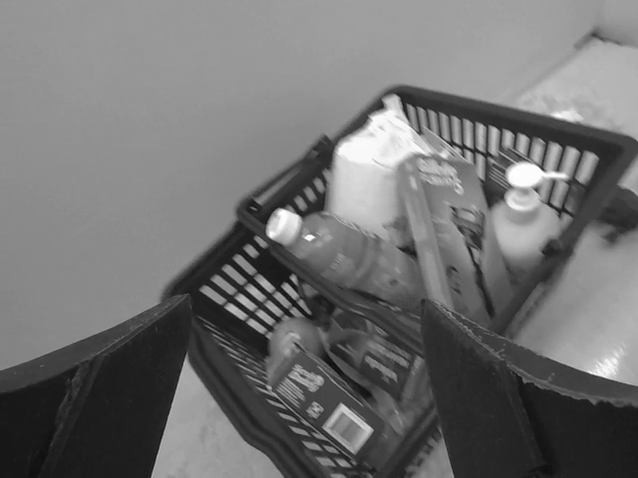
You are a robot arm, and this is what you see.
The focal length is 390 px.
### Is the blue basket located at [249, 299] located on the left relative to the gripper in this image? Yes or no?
Yes

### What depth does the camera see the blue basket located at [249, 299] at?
46.8 centimetres

